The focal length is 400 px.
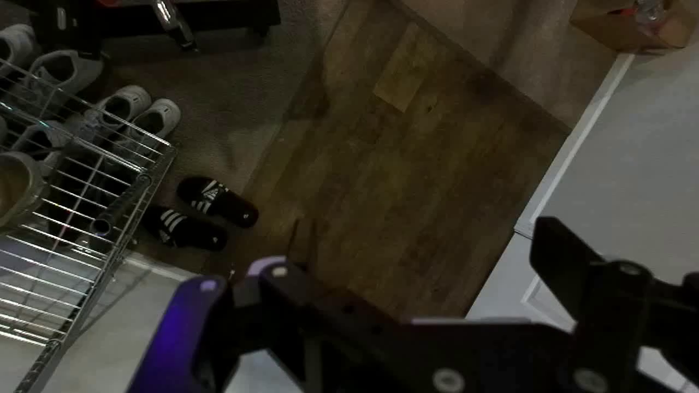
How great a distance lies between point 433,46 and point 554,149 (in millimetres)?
706

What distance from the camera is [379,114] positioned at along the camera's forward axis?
1.455 m

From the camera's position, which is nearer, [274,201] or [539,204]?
[274,201]

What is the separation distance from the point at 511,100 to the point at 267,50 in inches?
37.74

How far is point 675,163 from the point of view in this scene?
1.312 meters

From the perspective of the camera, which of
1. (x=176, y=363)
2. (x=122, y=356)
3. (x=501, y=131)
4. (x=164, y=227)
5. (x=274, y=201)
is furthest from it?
(x=501, y=131)

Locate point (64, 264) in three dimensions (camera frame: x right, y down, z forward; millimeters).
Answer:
(-740, 172, 1033)

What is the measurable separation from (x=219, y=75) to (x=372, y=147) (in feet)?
1.890

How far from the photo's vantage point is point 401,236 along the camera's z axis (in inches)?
63.54

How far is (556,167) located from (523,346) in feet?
5.948

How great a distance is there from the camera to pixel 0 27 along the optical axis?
1.043 metres

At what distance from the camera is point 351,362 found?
0.275 ft

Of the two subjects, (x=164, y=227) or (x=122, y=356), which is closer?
(x=122, y=356)

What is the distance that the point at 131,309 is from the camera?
1.057 m

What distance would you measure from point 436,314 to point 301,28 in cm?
127.4

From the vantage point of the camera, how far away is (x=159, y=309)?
1.123 m

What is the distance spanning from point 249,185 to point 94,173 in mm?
465

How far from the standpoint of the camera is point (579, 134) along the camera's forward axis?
166.7 cm

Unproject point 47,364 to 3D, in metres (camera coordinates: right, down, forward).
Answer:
(-0.566, 0.311, 0.748)

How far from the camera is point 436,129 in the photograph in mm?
1531

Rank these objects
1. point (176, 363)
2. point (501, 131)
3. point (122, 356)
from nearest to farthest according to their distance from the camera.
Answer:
1. point (176, 363)
2. point (122, 356)
3. point (501, 131)

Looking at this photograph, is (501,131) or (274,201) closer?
(274,201)

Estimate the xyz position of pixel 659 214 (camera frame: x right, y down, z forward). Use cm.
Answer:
(99.3, 5.3, 129.2)
